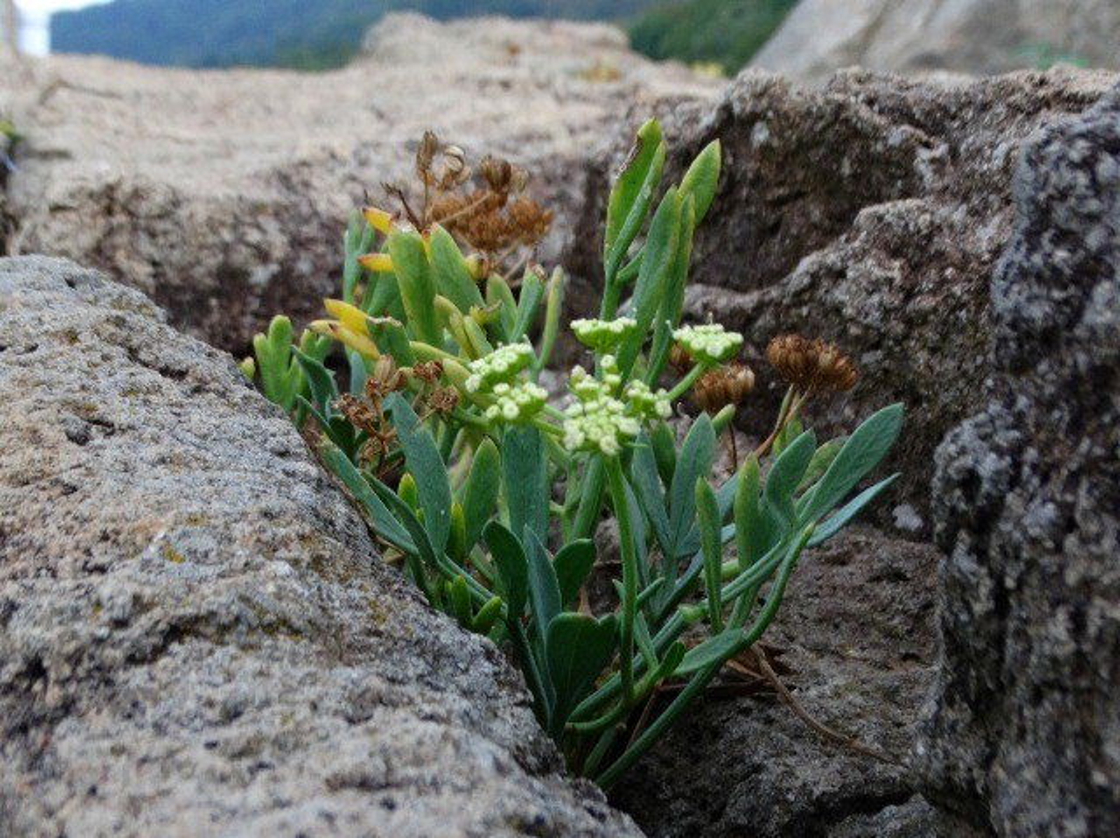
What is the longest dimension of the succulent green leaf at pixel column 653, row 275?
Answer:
7.6 cm
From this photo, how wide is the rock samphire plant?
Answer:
22.5 cm
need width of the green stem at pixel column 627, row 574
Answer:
0.5 cm
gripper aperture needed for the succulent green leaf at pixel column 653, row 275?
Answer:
1.1 cm
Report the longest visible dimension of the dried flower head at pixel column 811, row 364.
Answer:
3.8 cm
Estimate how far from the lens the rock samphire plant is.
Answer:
83.0 cm
